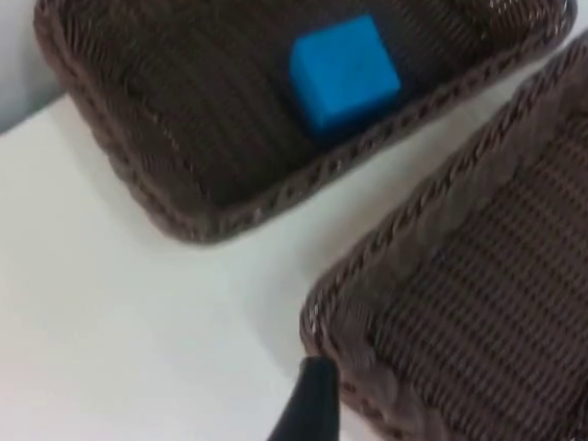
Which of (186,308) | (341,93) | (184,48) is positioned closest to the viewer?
(341,93)

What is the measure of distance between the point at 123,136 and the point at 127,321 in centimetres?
11.6

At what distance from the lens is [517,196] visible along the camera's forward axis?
412mm

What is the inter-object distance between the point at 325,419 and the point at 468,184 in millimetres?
298

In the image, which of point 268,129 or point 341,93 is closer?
point 341,93

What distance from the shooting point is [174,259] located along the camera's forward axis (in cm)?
40.9

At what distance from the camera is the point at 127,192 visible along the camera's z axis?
1.379 ft

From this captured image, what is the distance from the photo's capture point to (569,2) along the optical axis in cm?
38.7

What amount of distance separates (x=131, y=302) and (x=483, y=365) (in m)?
0.218

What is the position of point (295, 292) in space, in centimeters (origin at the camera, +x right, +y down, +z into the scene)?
(0.1, 4.6, 40.6)

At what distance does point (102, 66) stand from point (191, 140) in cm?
6.9

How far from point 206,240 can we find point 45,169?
148 mm

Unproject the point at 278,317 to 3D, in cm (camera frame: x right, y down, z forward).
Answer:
(-0.9, 6.1, 40.1)

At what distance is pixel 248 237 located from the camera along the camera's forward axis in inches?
16.31

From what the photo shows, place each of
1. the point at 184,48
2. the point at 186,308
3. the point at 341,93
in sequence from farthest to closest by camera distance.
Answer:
the point at 184,48
the point at 186,308
the point at 341,93

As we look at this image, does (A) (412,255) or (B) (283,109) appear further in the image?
(B) (283,109)

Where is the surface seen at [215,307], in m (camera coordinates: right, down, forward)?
(-0.049, 0.054, 0.402)

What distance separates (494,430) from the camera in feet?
1.217

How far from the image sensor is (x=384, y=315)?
0.387 meters

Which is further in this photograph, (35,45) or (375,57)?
(35,45)

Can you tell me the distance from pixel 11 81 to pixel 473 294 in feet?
1.091

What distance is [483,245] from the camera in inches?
15.82

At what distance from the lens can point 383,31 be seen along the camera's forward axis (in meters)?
0.438
